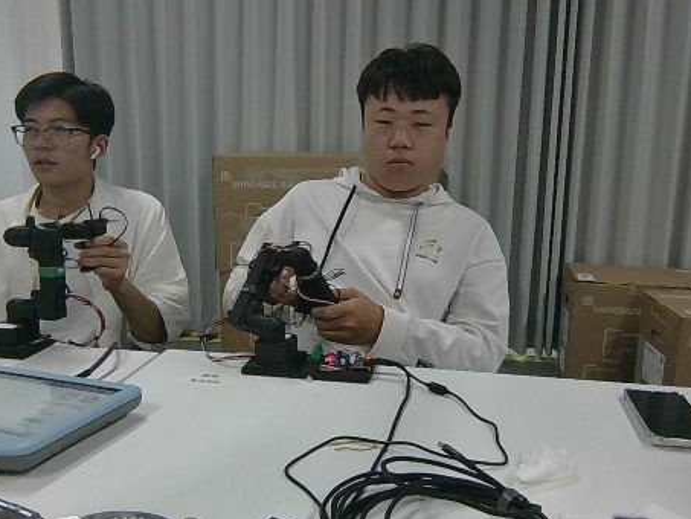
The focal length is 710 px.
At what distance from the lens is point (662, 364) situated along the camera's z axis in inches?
98.65

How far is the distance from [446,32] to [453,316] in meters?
2.116

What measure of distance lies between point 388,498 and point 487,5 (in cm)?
281.6

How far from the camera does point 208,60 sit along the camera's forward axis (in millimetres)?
3354

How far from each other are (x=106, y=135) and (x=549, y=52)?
85.71 inches

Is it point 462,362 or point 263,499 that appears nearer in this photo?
point 263,499

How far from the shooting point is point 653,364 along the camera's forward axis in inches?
101.76

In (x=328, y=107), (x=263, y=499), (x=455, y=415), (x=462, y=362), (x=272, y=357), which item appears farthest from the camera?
(x=328, y=107)

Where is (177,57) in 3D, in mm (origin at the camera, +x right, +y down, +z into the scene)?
(-791, -952, 3365)

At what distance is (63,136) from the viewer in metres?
1.468

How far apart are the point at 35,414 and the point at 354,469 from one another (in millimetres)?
393

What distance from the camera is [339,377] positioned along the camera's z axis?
105.7 cm

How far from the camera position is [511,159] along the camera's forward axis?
320.0 cm

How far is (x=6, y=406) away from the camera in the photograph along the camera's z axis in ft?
2.863

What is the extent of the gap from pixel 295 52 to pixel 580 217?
1.495 m

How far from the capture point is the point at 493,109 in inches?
126.28

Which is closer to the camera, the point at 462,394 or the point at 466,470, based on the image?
the point at 466,470

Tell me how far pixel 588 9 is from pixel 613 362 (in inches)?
58.08

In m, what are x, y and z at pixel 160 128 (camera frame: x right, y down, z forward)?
(-0.891, -0.629, 3.436)

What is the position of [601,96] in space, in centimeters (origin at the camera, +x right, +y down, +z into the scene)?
(110.4, -70.0, 309.4)

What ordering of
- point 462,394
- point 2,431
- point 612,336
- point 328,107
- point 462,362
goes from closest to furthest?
point 2,431 → point 462,394 → point 462,362 → point 612,336 → point 328,107

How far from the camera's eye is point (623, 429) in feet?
2.955

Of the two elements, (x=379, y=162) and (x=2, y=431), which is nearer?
(x=2, y=431)
